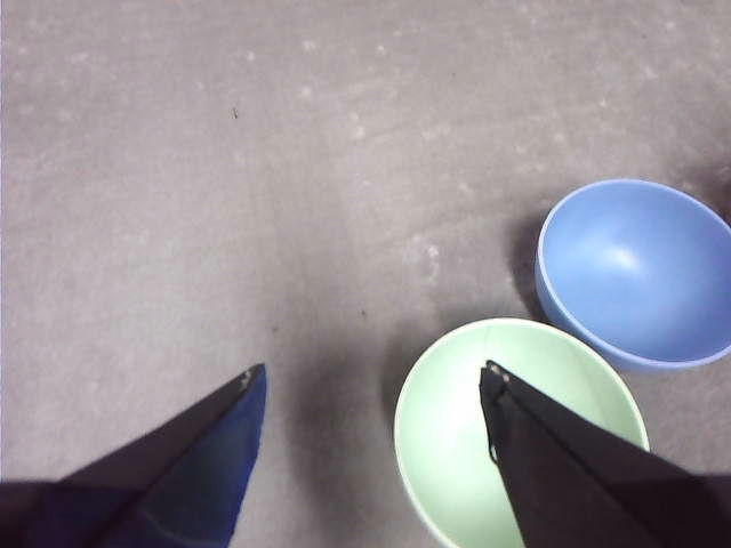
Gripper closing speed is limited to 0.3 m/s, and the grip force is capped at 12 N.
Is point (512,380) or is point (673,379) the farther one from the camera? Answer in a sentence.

Point (673,379) lies farther out.

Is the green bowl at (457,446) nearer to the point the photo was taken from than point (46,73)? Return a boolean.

true

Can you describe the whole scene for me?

Two empty bowls, one pale green and one blue, sit close together on a grayish-brown surface. Two dark gripper fingers reach in from the bottom of the view, with one of them over the green bowl. The left side of the surface is mostly bare apart from a few small specks.

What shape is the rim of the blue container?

Its rim is round.

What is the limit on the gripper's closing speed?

The closing speed is limited to 0.3 m/s.

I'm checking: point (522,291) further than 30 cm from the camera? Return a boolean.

true

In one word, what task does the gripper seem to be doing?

Grasping

